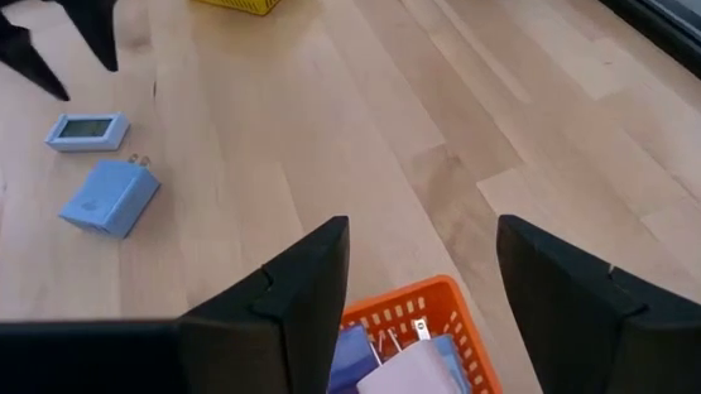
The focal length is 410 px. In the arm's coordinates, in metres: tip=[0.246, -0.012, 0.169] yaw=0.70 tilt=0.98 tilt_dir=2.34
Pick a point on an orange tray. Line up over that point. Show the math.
Orange tray: pixel (417, 299)
Going straight down, the gripper lands at: (435, 343)
Gap right in the picture ≈ -0.009 m
Gap up in the picture ≈ 0.026 m
Picture right, in the arm's axes = (cos(yaw), sin(yaw)) = (cos(0.70), sin(0.70)) = (0.765, 0.644)
Picture up, in the arm's axes = (-sin(yaw), cos(yaw)) = (-0.644, 0.765)
Move = gap right · picture right + gap up · picture up = -0.009 · (0.765, 0.644) + 0.026 · (-0.644, 0.765) = (-0.024, 0.014) m
Goal = tip + move = (0.246, -0.012) + (-0.024, 0.014) = (0.222, 0.002) m
Length of the move = √((-0.024)² + 0.014²) = 0.028 m
Lined up before moving (within 0.02 m)? 0.028 ≥ 0.02, so no
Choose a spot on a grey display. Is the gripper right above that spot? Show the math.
Grey display: pixel (90, 130)
Going straight down, the gripper lands at: (435, 343)
Gap right in the picture ≈ -0.311 m
Gap up in the picture ≈ 0.199 m
Picture right, in the arm's axes = (cos(yaw), sin(yaw)) = (cos(0.70), sin(0.70)) = (0.765, 0.644)
Picture up, in the arm's axes = (-sin(yaw), cos(yaw)) = (-0.644, 0.765)
Move = gap right · picture right + gap up · picture up = -0.311 · (0.765, 0.644) + 0.199 · (-0.644, 0.765) = (-0.366, -0.048) m
Goal = tip + move = (0.246, -0.012) + (-0.366, -0.048) = (-0.120, -0.060) m
Length of the move = √((-0.366)² + (-0.048)²) = 0.369 m
Lined up (within 0.02 m)? 0.369 ≥ 0.02, so no
